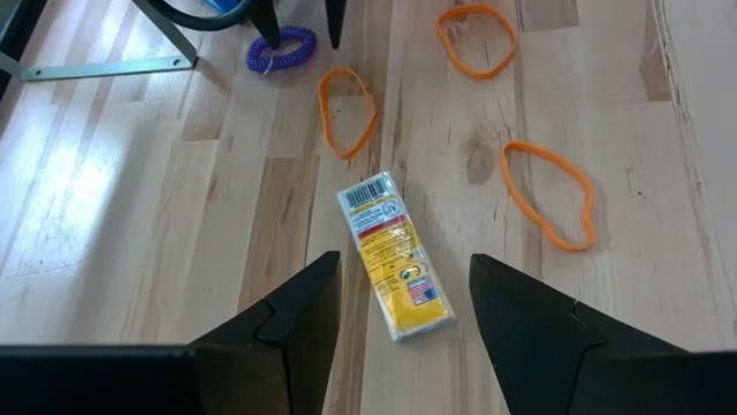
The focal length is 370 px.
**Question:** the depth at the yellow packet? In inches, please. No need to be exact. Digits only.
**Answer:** 8

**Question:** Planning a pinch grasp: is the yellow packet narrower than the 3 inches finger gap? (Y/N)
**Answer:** Y.

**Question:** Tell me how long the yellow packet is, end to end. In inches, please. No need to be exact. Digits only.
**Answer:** 4

